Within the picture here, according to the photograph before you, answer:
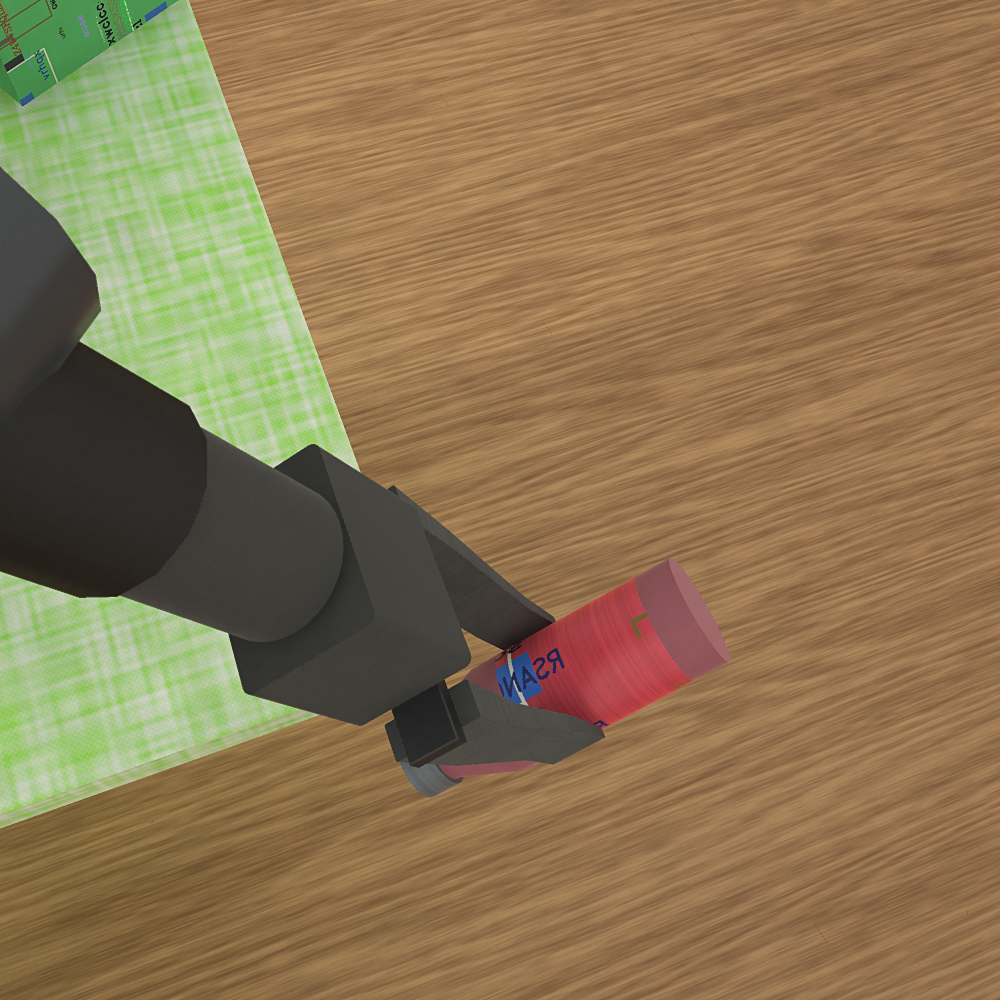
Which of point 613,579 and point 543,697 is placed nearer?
point 543,697

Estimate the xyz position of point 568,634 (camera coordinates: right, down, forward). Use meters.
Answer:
(0.026, 0.051, 0.431)

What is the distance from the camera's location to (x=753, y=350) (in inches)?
57.48

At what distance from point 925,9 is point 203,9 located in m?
1.069

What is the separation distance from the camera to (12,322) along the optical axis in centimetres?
18.5

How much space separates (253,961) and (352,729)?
0.250 meters

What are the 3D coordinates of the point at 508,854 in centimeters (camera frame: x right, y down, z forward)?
(0.9, 37.4, 119.9)

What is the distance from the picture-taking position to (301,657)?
0.937 feet

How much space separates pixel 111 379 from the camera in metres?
0.221

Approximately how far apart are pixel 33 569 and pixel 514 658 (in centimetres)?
24.3

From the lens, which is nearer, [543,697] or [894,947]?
[543,697]

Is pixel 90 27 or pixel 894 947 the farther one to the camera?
pixel 894 947

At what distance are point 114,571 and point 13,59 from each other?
0.516 metres

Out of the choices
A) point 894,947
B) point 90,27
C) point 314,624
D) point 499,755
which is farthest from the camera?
point 894,947

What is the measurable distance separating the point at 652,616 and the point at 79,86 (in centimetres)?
48.7

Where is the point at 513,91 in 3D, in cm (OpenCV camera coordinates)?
(1.9, -57.5, 160.0)

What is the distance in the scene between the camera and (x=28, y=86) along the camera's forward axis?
0.653 m

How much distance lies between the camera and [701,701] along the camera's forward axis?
1276 millimetres

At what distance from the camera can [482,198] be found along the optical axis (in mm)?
1525

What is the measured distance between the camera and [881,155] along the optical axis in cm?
159.8

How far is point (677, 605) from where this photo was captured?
414 millimetres

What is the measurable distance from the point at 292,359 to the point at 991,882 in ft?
3.311

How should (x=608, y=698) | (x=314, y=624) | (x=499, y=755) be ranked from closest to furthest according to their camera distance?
(x=314, y=624) → (x=499, y=755) → (x=608, y=698)
